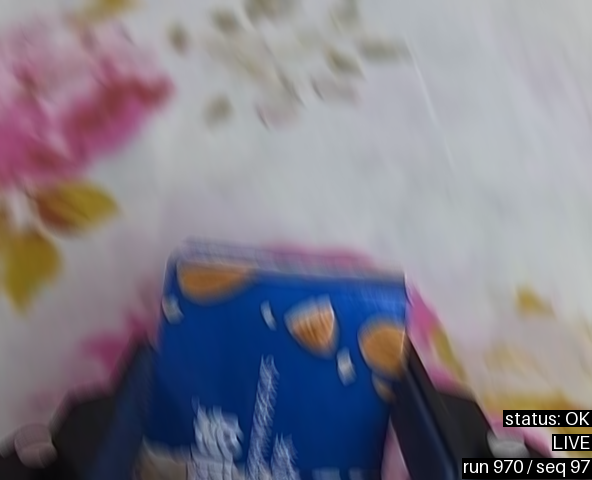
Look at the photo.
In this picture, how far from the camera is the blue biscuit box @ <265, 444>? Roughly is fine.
102 mm

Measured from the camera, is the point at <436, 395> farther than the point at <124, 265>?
no

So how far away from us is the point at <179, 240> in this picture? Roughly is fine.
161 mm

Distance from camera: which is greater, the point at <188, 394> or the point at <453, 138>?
the point at <453, 138>

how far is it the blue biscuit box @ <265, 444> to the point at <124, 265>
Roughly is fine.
86 mm

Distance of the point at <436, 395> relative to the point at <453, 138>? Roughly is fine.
88 mm

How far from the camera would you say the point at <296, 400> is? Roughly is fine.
105 mm

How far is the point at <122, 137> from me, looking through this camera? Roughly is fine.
177 mm

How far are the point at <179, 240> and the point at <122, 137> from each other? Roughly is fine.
49 mm

